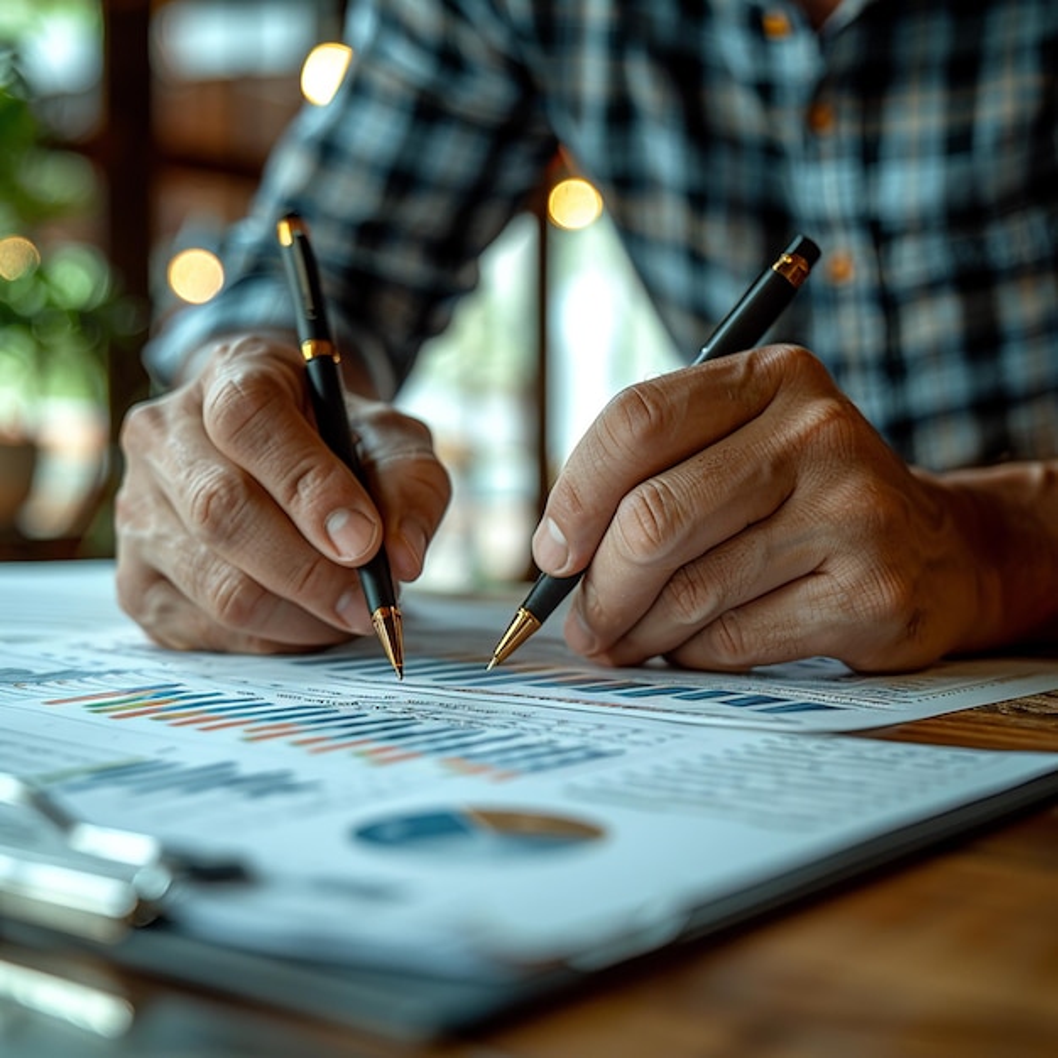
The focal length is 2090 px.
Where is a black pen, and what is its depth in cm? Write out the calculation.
Pixel: (333, 416)
Edges: (286, 217), (401, 676)
Span in pixels = √((401 - 286)² + (676 - 217)²) = 473 px
Actual span ≈ 13.3 cm
Depth = focal length × actual span / span in pixels = 2090 × 13.3 / 473 = 58.8 cm
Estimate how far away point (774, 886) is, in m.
0.360
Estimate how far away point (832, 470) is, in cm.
53.8
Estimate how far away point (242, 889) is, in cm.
34.8
